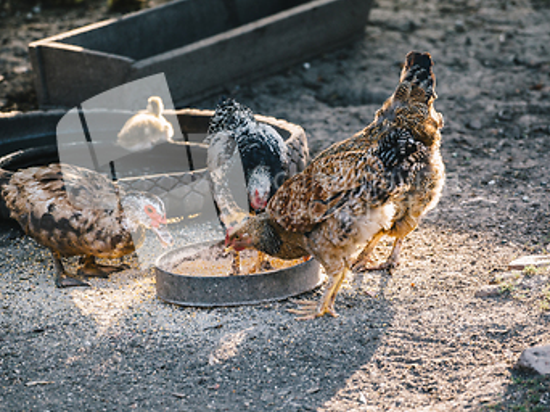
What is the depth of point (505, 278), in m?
4.484
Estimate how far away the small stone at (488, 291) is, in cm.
436.5
